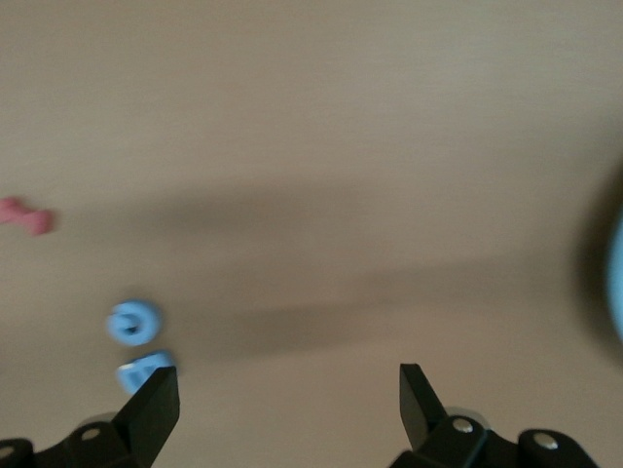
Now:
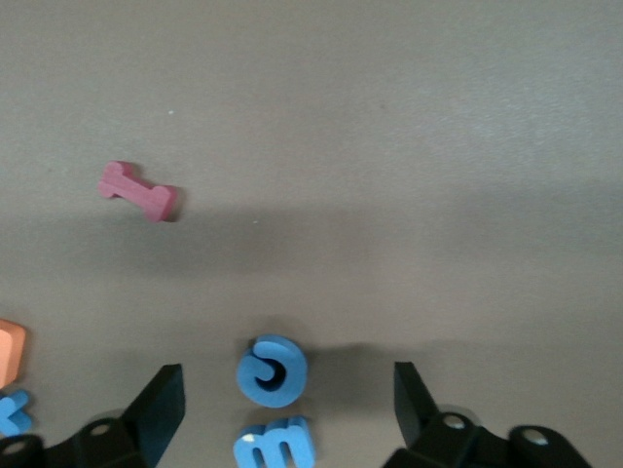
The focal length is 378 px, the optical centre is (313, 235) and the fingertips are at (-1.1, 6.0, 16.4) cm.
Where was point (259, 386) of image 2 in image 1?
[125, 332]
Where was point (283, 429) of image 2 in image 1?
[147, 358]
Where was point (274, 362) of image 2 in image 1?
[133, 316]
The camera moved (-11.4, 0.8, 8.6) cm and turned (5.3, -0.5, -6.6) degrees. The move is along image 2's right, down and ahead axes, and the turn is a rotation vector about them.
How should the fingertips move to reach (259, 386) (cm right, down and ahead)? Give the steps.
Same point in image 1: (125, 332)
Lens distortion: small
Corrected for the turn = (125, 332) rotated by (-5.3, 0.5, 6.6) degrees = (112, 347)
Shift in x = 112 − 259 = -147 px
Pixels from centre = 112 − 313 = -201 px
Depth = (focal length × move right − pixels from centre × move ahead) ÷ shift = (378 × (-11.4) − (-201) × 8.6) ÷ (-147) = (-4309.2 − (-1728.6)) ÷ (-147) = -2580.6 ÷ (-147) = 17.6 cm
Right of the camera = (x − centre x) × depth ÷ focal length = (259 − 313) × 17.6 ÷ 378 = -2.5 cm
Down from the camera = (y − centre y) × depth ÷ focal length = (386 − 235) × 17.6 ÷ 378 = 7.0 cm
From the fingertips = (right, down, depth) − fingertips = (-2.5, 7.0, 17.6) − (-1.1, 6.0, 16.4) = (-1.4, 1.0, 1.2) cm
Between the fingers? maybe
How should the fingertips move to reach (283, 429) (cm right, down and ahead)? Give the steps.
Same point in image 1: (147, 358)
Lens distortion: small
Corrected for the turn = (147, 358) rotated by (-5.3, 0.5, 6.6) degrees = (130, 377)
Shift in x = 130 − 283 = -153 px
Pixels from centre = 130 − 313 = -183 px
Depth = (focal length × move right − pixels from centre × move ahead) ÷ shift = (378 × (-11.4) − (-183) × 8.6) ÷ (-153) = (-4309.2 − (-1573.8)) ÷ (-153) = -2735.4 ÷ (-153) = 17.9 cm
Right of the camera = (x − centre x) × depth ÷ focal length = (283 − 313) × 17.9 ÷ 378 = -1.4 cm
Down from the camera = (y − centre y) × depth ÷ focal length = (429 − 235) × 17.9 ÷ 378 = 9.2 cm
From the fingertips = (right, down, depth) − fingertips = (-1.4, 9.2, 17.9) − (-1.1, 6.0, 16.4) = (-0.3, 3.2, 1.5) cm
Between the fingers? no
